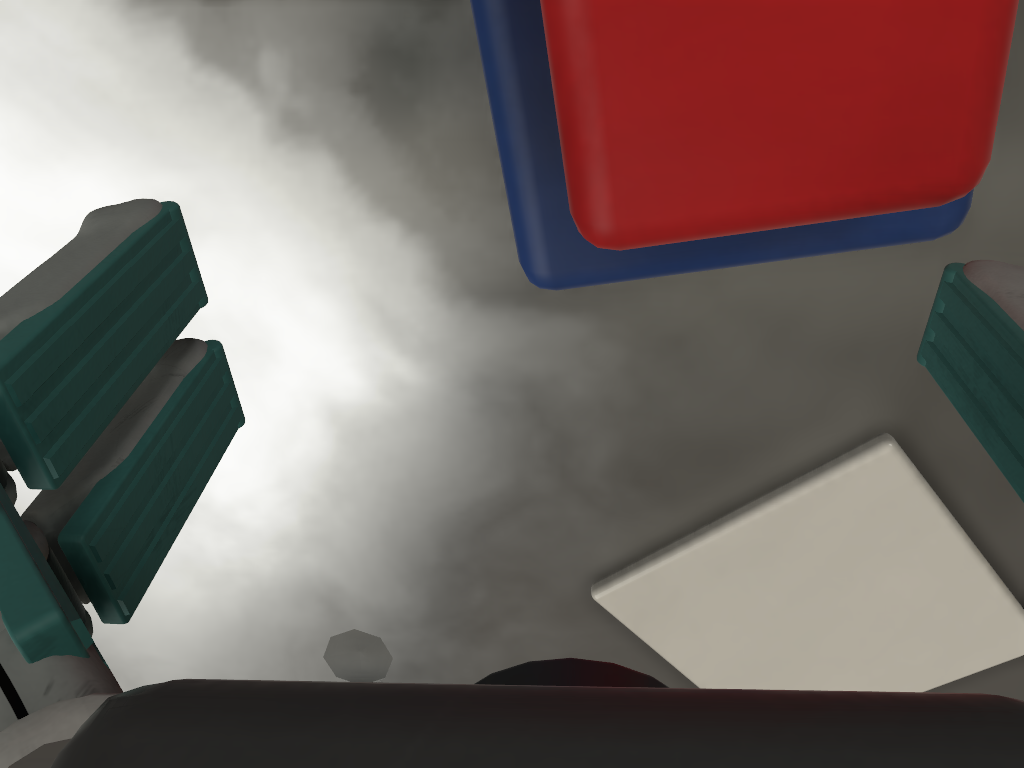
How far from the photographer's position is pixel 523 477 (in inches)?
10.49

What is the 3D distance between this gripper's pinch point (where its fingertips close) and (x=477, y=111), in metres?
0.087

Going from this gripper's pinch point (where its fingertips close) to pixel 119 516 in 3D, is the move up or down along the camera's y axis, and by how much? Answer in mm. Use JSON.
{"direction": "down", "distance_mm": 30}

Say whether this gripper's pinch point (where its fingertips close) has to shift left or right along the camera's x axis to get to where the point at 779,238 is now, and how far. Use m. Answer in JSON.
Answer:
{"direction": "right", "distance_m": 0.050}

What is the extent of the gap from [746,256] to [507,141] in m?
0.059

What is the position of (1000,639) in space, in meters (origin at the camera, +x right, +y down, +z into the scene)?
(0.184, 0.096, 0.291)

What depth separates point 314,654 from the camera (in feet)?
1.084

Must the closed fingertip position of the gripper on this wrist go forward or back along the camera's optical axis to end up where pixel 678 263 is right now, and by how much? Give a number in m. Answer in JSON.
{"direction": "forward", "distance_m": 0.042}

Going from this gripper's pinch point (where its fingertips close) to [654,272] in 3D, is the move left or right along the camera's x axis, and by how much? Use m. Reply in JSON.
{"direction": "right", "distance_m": 0.024}

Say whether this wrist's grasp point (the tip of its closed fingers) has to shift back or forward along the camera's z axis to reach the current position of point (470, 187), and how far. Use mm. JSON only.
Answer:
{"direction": "forward", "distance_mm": 75}

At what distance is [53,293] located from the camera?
0.319 feet

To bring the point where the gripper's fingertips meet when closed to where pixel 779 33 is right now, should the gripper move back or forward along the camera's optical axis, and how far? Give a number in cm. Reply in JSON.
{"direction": "back", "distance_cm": 1.9}

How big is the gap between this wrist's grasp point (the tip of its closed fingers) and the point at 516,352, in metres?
0.105

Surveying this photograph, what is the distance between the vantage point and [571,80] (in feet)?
0.394

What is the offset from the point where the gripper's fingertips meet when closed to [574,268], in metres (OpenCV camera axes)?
(0.006, -0.014, 0.043)

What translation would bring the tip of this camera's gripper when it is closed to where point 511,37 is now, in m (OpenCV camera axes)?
(-0.009, -0.054, 0.016)

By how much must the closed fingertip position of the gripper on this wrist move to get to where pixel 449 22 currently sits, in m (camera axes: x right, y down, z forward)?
(-0.023, -0.074, 0.052)

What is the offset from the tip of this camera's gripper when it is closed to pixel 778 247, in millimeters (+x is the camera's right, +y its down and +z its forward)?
(50, -18, 39)

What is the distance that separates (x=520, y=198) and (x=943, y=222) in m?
0.090
